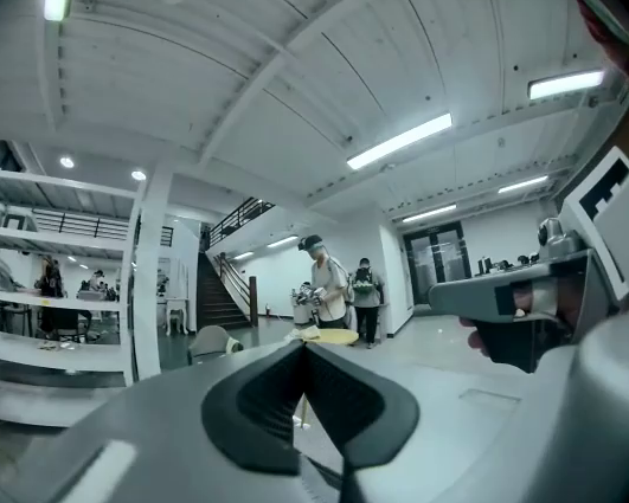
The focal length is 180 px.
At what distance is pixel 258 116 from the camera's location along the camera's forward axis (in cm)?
161.0

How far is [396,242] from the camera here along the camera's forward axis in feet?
15.168

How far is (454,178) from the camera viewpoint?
9.629 feet

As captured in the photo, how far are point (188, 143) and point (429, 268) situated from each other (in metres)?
6.339

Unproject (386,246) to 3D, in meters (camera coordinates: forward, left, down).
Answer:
(3.834, -1.600, -0.106)

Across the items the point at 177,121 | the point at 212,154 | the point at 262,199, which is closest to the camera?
the point at 177,121

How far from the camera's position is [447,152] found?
2.264 meters

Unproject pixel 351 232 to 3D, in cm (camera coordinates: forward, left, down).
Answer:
(411.4, -85.6, -44.2)

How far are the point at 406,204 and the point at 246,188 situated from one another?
354.1 cm

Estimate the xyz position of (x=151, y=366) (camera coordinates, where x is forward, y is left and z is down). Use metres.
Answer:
(1.111, 1.522, 1.102)

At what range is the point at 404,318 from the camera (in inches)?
159.97

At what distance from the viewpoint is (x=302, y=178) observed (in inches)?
112.85

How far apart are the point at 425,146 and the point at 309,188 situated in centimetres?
202.3

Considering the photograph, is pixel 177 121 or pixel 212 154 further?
pixel 212 154

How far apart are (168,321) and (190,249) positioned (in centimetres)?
169.3

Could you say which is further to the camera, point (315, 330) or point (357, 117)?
point (357, 117)

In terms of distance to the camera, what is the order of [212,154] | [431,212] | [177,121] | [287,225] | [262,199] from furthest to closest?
[287,225], [431,212], [262,199], [212,154], [177,121]

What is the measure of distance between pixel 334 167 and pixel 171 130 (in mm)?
2311

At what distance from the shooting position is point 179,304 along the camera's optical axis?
122.98 inches

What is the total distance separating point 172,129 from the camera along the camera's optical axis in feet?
4.778

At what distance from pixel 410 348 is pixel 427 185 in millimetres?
3067

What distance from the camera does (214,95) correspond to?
49.09 inches
